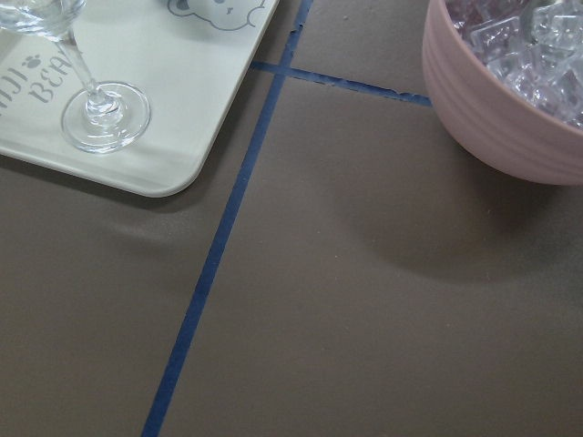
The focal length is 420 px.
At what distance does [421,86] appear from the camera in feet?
1.193

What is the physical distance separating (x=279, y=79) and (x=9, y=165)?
22.5cm

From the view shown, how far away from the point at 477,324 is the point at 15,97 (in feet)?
1.310

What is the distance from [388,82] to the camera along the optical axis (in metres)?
0.365

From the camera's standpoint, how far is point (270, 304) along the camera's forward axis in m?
0.286

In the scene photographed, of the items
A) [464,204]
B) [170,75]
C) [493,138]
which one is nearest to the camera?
[493,138]

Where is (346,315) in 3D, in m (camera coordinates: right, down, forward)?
(0.037, 0.063, 0.283)

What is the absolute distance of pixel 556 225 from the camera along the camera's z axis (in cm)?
31.2

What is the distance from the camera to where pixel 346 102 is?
35.5cm

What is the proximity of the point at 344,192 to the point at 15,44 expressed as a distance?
1.053 feet

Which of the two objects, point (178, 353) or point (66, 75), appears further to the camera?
point (66, 75)

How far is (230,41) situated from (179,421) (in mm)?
309

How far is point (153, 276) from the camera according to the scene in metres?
0.292

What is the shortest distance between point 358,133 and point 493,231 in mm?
127

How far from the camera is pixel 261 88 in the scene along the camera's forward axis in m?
0.360

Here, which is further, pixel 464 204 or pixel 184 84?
pixel 184 84

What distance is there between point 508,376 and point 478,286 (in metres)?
0.060

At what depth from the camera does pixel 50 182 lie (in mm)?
320

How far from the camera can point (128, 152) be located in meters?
0.330

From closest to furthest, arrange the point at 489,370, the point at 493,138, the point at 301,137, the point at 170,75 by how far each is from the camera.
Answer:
the point at 493,138, the point at 489,370, the point at 301,137, the point at 170,75

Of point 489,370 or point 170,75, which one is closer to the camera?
point 489,370

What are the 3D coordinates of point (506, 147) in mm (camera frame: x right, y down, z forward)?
(124, -42, 245)

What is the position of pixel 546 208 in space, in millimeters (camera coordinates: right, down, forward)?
(191, -10, 318)
